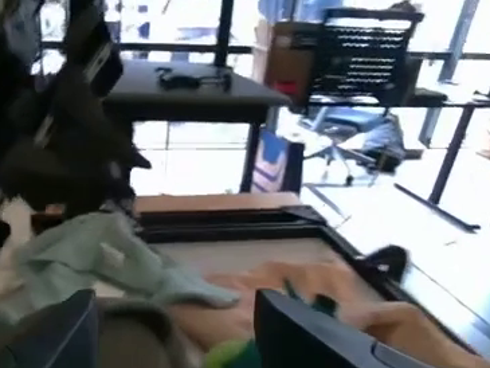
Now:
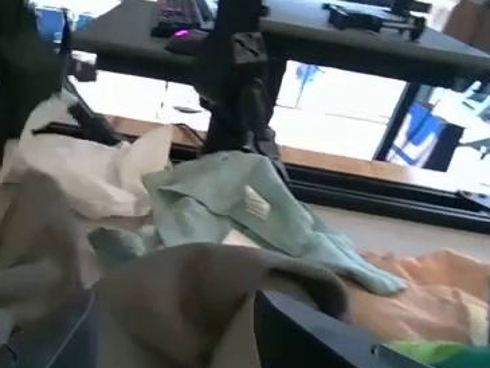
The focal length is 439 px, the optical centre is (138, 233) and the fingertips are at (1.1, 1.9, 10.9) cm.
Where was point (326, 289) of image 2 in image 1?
[157, 319]
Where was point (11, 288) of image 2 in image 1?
out of view
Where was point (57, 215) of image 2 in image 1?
out of view
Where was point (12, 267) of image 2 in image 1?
out of view
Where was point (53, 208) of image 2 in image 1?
out of view
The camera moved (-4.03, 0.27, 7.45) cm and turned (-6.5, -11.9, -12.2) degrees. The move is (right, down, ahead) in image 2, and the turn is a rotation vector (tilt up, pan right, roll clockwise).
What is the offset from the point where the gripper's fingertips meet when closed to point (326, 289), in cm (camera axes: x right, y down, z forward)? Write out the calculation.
Same point in image 1: (157, 319)
Lens distortion: small
Corrected for the turn = (157, 319) rotated by (6.5, 11.9, 12.2) degrees = (235, 282)
Disparity in x = 235 - 326 = -91 px
Pixels from centre = 235 - 138 = 97 px
Depth = (focal length * move right - pixels from centre * move ahead) / disparity = (439 * (-4.03) - 97 * 7.45) / (-91) = (-1769.17 - 722.65) / (-91) = -2491.82 / (-91) = 27.4 cm
Right of the camera = (x - centre x) * depth / focal length = (326 - 138) * 27.4 / 439 = 11.7 cm
Down from the camera = (y - centre y) * depth / focal length = (289 - 233) * 27.4 / 439 = 3.5 cm
Offset = (right, down, depth) - fingertips = (11.7, 3.5, 27.4) - (1.1, 1.9, 10.9) = (10.6, 1.6, 16.5) cm
Between the fingers? no
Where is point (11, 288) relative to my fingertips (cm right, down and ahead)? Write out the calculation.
Same point in image 1: out of view, so can't triangulate
Depth by eye ~ 28.9 cm
Right of the camera = (x - centre x) * depth / focal length = (11 - 138) * 28.9 / 439 = -8.4 cm
Down from the camera = (y - centre y) * depth / focal length = (288 - 233) * 28.9 / 439 = 3.6 cm
Offset = (right, down, depth) - fingertips = (-8.4, 3.6, 28.9) - (1.1, 1.9, 10.9) = (-9.5, 1.7, 18.0) cm
Between the fingers? no
